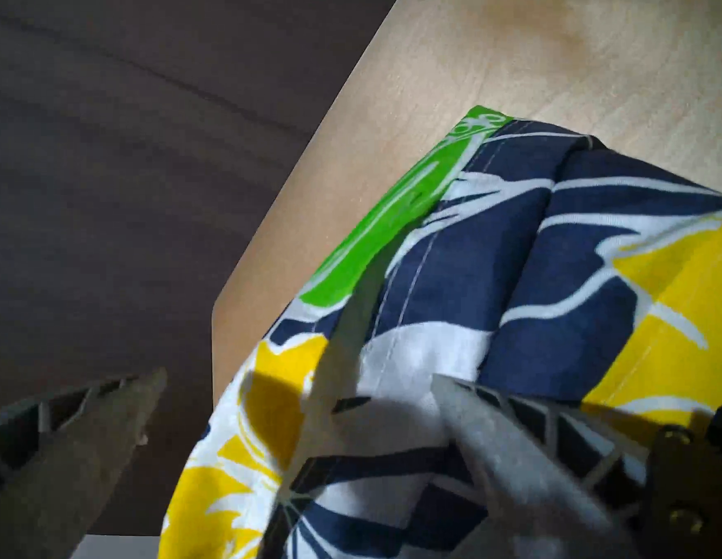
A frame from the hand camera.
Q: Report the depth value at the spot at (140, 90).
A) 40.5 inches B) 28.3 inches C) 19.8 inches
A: B) 28.3 inches
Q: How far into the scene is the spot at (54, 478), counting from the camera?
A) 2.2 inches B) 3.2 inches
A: A) 2.2 inches
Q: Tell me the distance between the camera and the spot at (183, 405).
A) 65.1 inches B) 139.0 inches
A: A) 65.1 inches
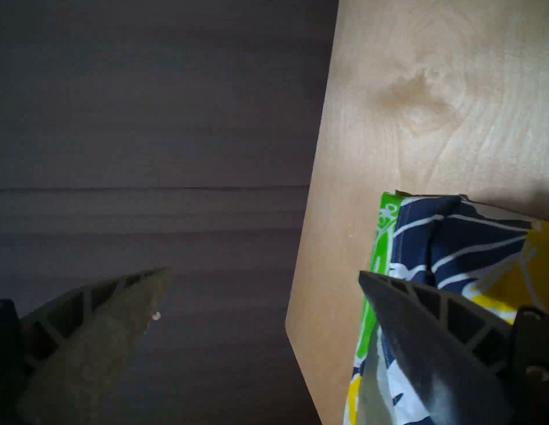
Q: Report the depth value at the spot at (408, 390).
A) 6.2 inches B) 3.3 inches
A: A) 6.2 inches
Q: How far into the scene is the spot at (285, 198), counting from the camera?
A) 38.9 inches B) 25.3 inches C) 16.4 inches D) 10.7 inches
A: A) 38.9 inches
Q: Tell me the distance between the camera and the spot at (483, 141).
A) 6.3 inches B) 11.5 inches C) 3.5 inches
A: A) 6.3 inches
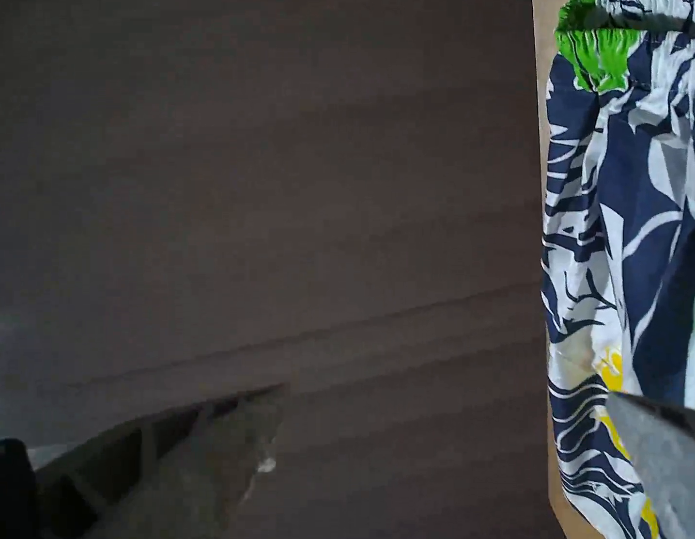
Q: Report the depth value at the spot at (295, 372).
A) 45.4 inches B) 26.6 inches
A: A) 45.4 inches
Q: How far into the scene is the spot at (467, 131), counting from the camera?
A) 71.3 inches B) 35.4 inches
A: B) 35.4 inches
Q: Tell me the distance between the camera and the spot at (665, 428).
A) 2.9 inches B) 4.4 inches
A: A) 2.9 inches
